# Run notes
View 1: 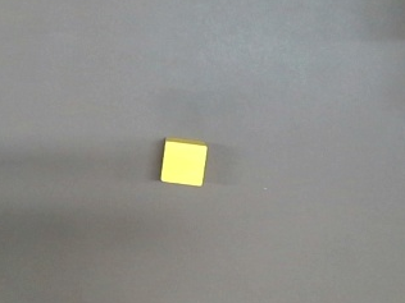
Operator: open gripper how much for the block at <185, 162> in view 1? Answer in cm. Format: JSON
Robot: {"value_cm": 5.3}
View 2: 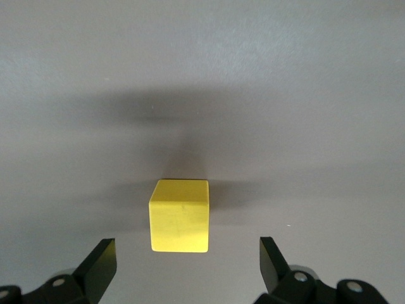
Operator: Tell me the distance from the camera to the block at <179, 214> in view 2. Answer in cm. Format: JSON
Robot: {"value_cm": 20.3}
